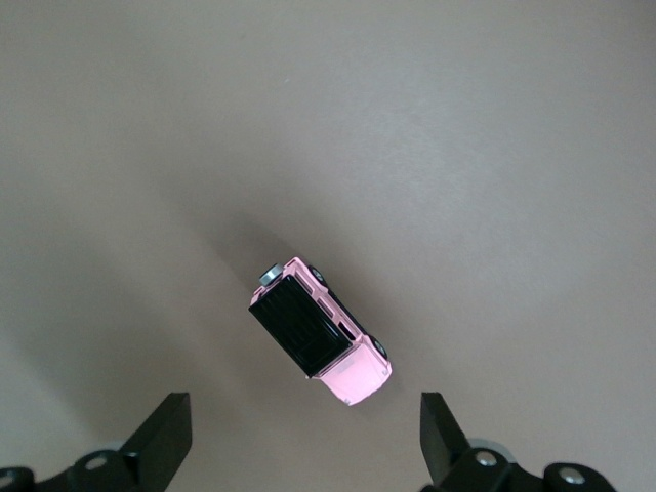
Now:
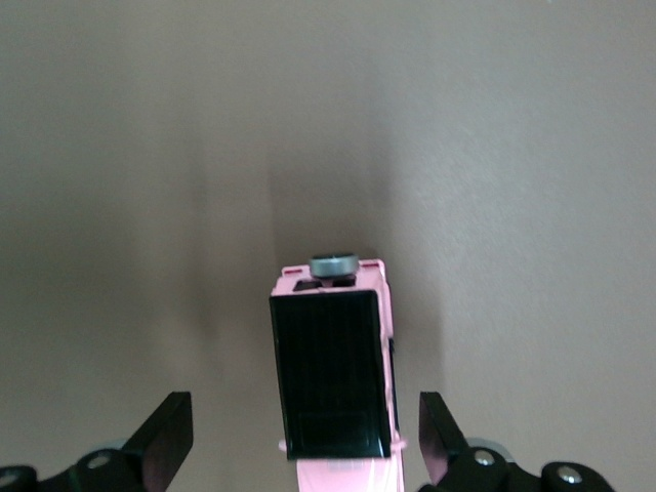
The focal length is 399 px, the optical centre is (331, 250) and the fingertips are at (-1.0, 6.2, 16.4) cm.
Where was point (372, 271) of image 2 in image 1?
[292, 264]
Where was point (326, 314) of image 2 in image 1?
[275, 298]
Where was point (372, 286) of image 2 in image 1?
[292, 272]
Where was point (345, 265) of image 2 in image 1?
[276, 271]
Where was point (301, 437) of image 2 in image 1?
[306, 362]
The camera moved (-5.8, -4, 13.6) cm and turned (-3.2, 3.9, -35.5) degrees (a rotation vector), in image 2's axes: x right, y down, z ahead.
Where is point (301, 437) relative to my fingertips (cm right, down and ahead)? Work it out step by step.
Match in image 1: (306, 362)
Lens distortion: small
Without the rotation = (306, 362) rotated by (3.2, -3.9, 35.5) degrees = (227, 298)
Shift in y = 298 − 437 = -139 px
Pixels from centre = 298 − 250 = 48 px
Depth = (focal length × move down − pixels from centre × move ahead) / shift = (399 × (-4) − 48 × 13.6) / (-139) = (-1596 − 652.8) / (-139) = -2248.8 / (-139) = 16.2 cm
Right of the camera = (x − centre x) × depth / focal length = (301 − 331) × 16.2 / 399 = -1.2 cm
Down from the camera = (y − centre y) × depth / focal length = (437 − 250) × 16.2 / 399 = 7.6 cm
From the fingertips = (right, down, depth) − fingertips = (-1.2, 7.6, 16.2) − (-1.0, 6.2, 16.4) = (-0.2, 1.4, -0.2) cm
Would the fingertips close on that exact spot? maybe
